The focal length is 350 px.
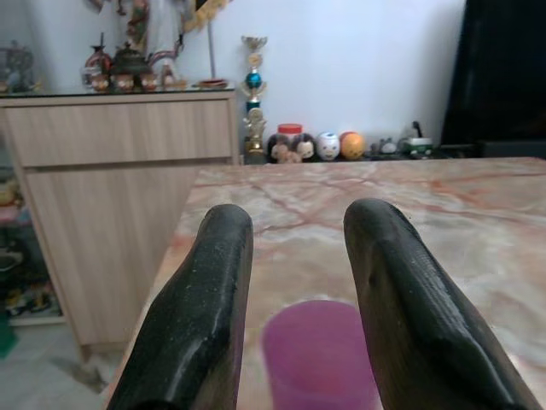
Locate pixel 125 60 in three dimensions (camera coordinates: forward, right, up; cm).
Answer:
(95.0, -41.1, 39.3)

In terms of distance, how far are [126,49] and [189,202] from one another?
0.620 m

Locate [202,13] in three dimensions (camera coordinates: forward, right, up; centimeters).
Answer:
(132.5, -27.9, 72.8)

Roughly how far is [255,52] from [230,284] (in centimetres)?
147.7

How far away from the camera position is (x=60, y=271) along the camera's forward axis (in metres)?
1.069

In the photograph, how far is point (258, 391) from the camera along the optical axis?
10.59 inches

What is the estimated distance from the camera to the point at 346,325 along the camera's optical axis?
220 millimetres

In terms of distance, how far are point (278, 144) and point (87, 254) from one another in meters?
0.794

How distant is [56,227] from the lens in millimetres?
1010

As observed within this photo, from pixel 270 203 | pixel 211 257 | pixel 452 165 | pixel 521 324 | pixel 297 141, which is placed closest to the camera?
pixel 211 257

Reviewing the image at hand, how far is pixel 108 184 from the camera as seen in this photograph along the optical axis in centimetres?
96.7

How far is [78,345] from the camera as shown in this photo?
1.165 meters

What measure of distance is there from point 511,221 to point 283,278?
15.28 inches

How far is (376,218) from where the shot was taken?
91 millimetres

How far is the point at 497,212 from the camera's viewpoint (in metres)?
0.576

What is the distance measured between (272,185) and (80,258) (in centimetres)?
70.7

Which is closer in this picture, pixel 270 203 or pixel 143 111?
pixel 270 203

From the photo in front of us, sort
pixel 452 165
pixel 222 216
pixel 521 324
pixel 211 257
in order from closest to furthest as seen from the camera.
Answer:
pixel 211 257 < pixel 222 216 < pixel 521 324 < pixel 452 165

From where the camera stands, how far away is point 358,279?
0.294 ft

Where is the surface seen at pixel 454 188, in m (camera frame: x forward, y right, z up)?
(0.689, 0.358, 0.029)

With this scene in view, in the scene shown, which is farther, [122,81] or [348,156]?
[348,156]

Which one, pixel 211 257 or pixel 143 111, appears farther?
pixel 143 111

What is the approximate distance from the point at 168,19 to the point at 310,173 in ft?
2.551
